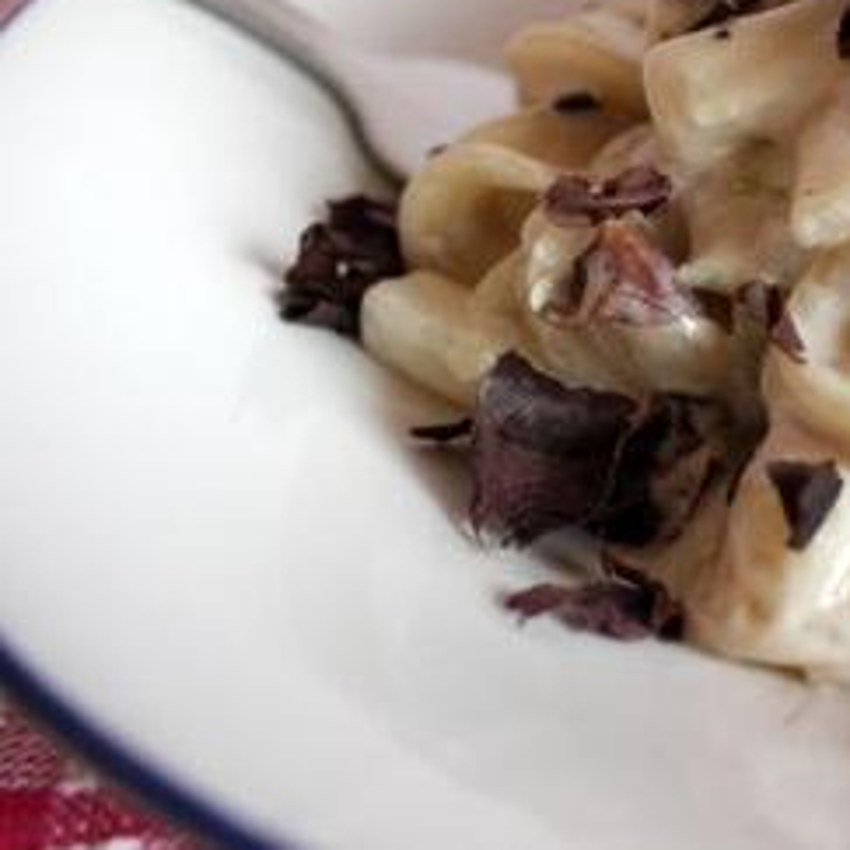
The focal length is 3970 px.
Input: what length is the dried dulse flake at (341, 264)
Report lengths in centimetres.
Output: around 1.1 centimetres
